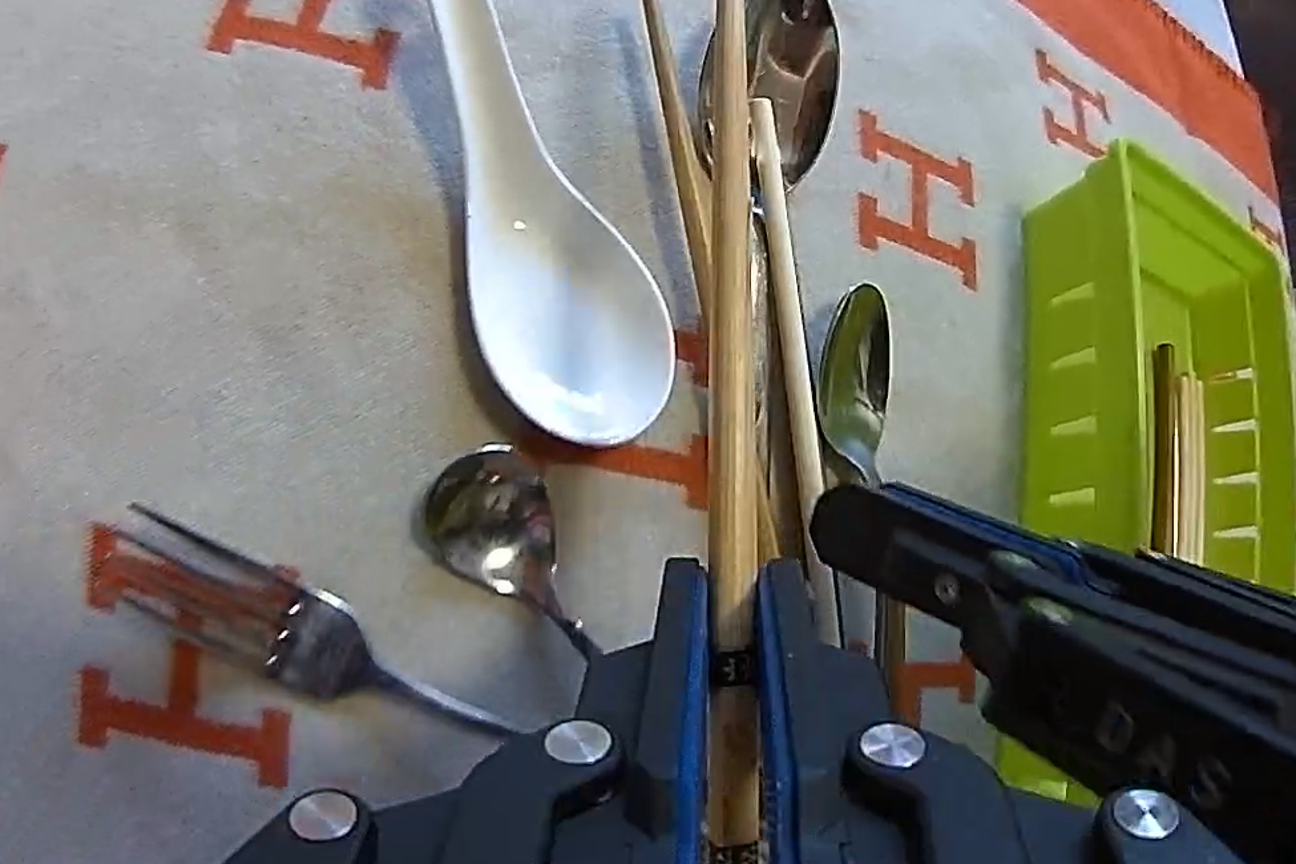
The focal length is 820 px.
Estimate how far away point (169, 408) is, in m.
0.133
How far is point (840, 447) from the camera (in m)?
0.194
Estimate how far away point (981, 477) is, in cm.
22.4
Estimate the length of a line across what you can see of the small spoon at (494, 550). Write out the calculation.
Physical size: about 2.4 cm
Endpoints: (439, 564), (555, 537)
Size in pixels = sqrt((555 - 439)^2 + (564 - 537)^2) = 119 px
